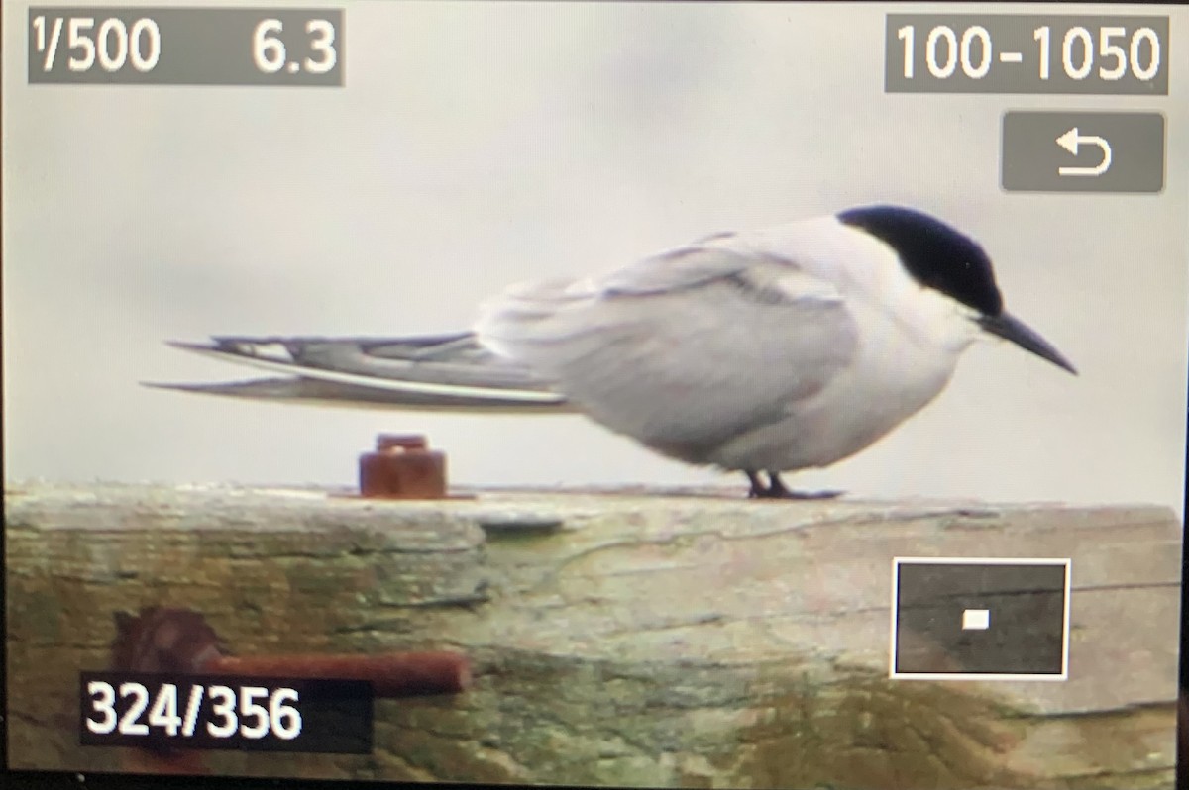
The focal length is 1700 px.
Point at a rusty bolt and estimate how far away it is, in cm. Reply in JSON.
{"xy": [402, 468], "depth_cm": 63.1}
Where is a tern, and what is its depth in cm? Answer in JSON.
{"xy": [696, 341], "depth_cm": 63.0}
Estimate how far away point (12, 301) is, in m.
0.64
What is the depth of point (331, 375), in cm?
63.5
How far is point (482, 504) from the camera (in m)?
0.63
